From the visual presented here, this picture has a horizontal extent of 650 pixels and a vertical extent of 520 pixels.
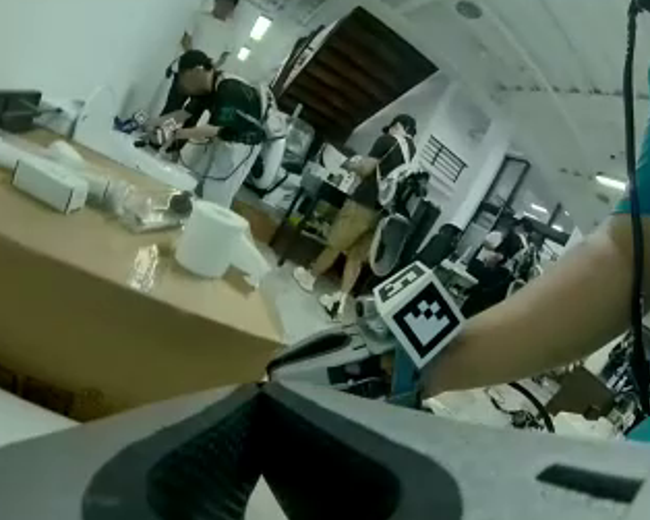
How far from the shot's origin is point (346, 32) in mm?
3023

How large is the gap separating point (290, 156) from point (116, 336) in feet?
11.731

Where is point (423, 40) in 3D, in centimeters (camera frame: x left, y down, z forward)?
(-108.7, -216.6, 277.9)

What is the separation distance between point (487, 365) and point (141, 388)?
1.399 feet

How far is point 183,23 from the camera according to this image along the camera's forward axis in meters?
1.897

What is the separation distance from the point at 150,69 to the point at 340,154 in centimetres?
253.4

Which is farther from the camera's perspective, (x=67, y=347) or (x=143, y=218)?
(x=143, y=218)

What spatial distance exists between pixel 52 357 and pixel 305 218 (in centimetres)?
268.0

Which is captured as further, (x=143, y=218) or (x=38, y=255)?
(x=143, y=218)

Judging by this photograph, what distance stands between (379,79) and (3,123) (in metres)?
3.867

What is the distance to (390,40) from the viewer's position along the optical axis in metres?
3.035

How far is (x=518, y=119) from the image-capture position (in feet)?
11.274

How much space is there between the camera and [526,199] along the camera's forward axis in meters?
4.346

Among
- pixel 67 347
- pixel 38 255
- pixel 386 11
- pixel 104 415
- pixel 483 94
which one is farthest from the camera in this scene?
pixel 483 94

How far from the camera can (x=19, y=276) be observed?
261mm

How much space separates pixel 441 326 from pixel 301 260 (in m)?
2.855

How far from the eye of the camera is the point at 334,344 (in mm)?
333

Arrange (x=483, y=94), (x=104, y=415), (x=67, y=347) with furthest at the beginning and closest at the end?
1. (x=483, y=94)
2. (x=104, y=415)
3. (x=67, y=347)

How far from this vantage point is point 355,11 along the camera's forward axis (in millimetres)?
2771

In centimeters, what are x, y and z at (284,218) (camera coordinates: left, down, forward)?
(38.8, -40.5, 304.4)

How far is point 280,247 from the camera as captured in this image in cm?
307.3

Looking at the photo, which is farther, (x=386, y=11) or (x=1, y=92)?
(x=386, y=11)

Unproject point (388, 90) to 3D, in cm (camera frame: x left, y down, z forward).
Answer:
(-85.3, -208.1, 364.7)
